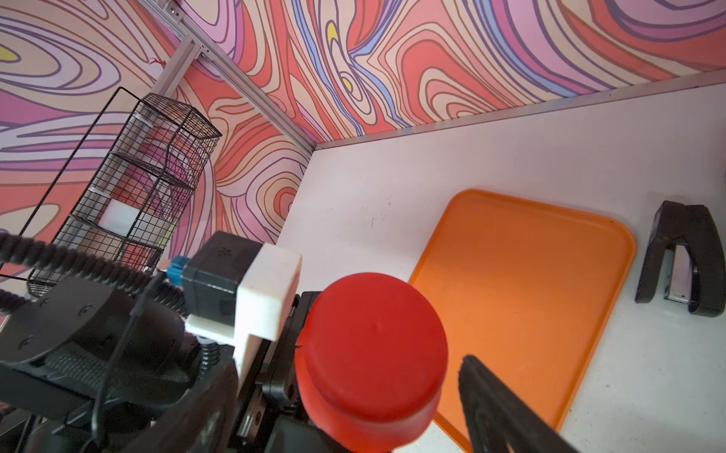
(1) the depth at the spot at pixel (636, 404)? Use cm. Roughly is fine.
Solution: about 25 centimeters
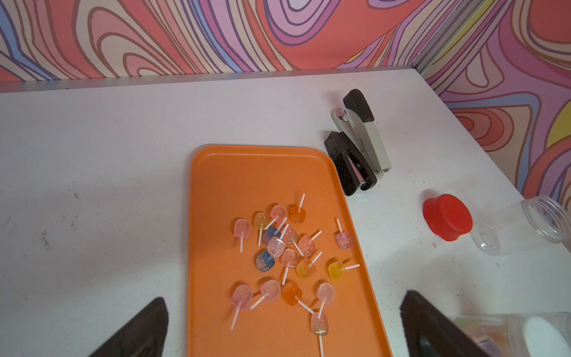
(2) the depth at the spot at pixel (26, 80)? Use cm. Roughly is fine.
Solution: about 31 centimeters
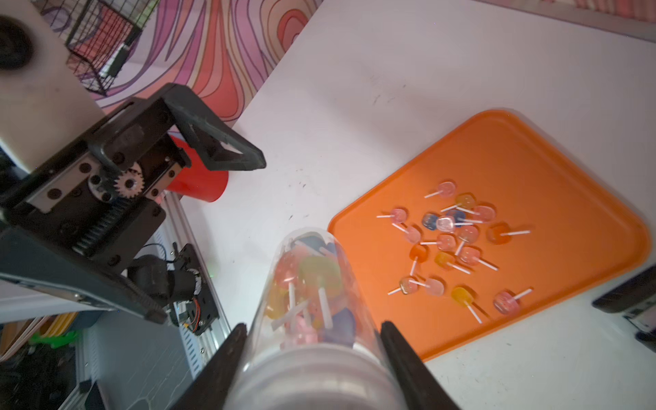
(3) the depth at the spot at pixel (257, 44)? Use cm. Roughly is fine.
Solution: about 61 centimeters
